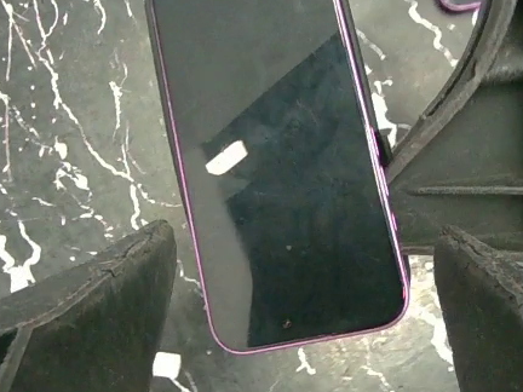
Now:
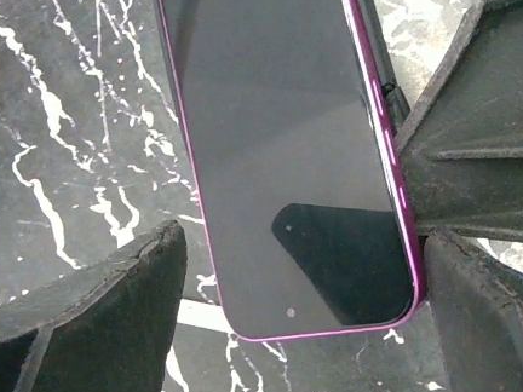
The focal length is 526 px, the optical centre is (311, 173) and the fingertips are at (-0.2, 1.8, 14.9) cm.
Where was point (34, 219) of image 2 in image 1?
out of view
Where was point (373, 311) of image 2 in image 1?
[369, 316]
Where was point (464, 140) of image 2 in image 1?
[440, 180]
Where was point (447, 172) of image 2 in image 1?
[421, 204]
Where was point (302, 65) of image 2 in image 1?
[306, 111]
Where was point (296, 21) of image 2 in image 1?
[305, 78]
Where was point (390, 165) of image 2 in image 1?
[385, 195]
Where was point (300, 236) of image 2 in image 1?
[300, 254]
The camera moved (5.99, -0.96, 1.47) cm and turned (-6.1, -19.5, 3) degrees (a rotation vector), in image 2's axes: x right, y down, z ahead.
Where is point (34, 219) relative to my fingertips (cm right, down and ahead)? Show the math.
In image 1: out of view, so can't triangulate
Depth by eye ~ 33.2 cm
Right of the camera ~ -17.7 cm
Down from the camera ~ 3.0 cm
From the fingertips = (right, down, depth) - fingertips = (-17.7, 3.0, 33.2) - (-0.2, 1.8, 14.9) = (-17.5, 1.2, 18.3) cm
Between the fingers? no
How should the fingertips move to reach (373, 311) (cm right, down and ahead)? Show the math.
In image 1: (369, 316)
Lens distortion: small
Without the rotation = (369, 316) rotated by (6.1, 19.5, -3) degrees = (568, 260)
Shift in x = 568 - 373 = 195 px
Pixels from centre = 568 - 311 = 257 px
Depth = (focal length * move right - pixels from centre * move ahead) / shift = (526 * 5.99 - 257 * 1.47) / 195 = (3150.74 - 377.79) / 195 = 2772.95 / 195 = 14.2 cm
Right of the camera = (x - centre x) * depth / focal length = (373 - 311) * 14.2 / 526 = 1.7 cm
Down from the camera = (y - centre y) * depth / focal length = (311 - 173) * 14.2 / 526 = 3.7 cm
From the fingertips = (right, down, depth) - fingertips = (1.7, 3.7, 14.2) - (-0.2, 1.8, 14.9) = (1.9, 1.9, -0.7) cm
Between the fingers? yes
